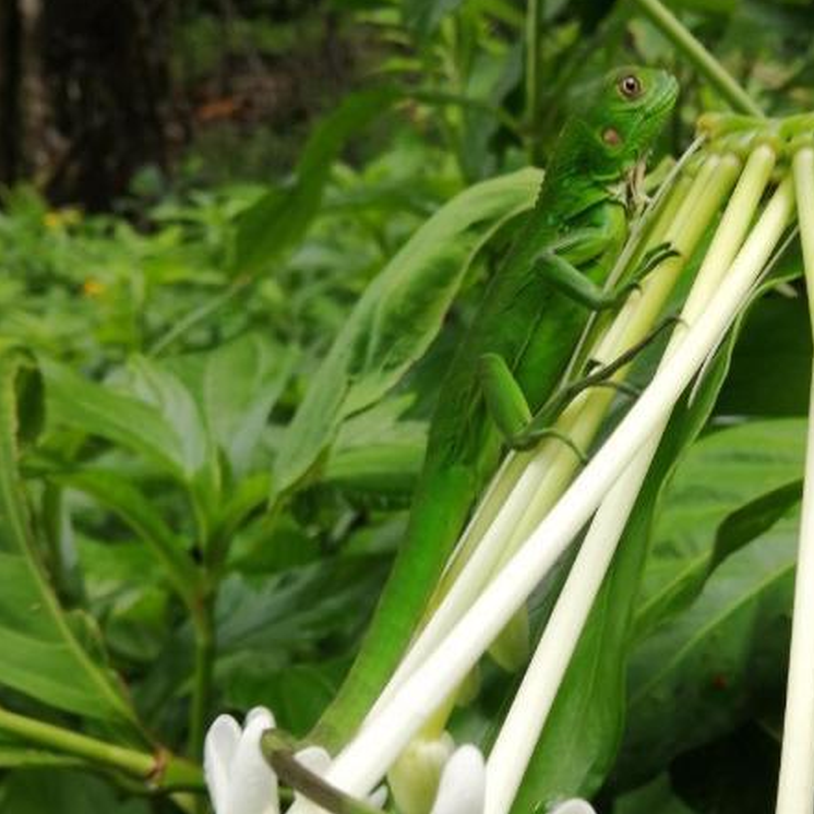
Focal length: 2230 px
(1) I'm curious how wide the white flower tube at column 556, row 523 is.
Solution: 5 mm.
